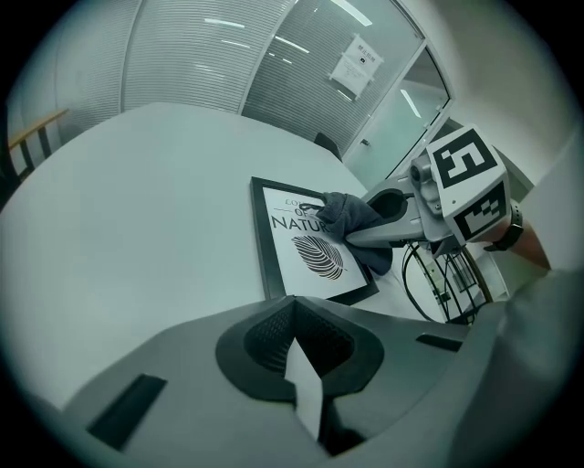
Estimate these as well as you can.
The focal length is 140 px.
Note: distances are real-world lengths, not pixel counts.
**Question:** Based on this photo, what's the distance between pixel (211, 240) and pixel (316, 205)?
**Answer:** 0.174 m

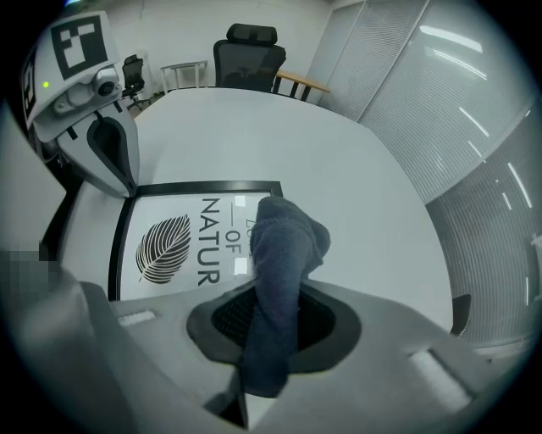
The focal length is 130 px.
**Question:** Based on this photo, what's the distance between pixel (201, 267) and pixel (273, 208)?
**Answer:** 0.088 m

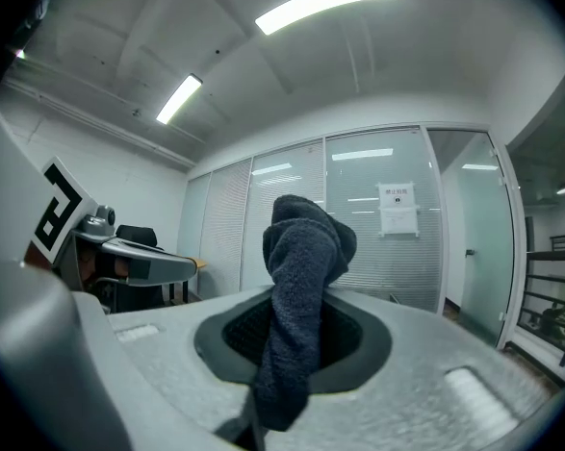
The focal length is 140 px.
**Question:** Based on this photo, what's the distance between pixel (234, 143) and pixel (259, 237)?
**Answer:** 1.970 m

